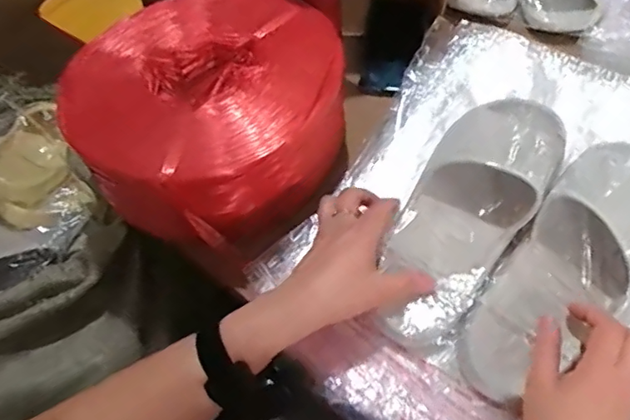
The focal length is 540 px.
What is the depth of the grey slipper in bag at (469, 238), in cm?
50.2
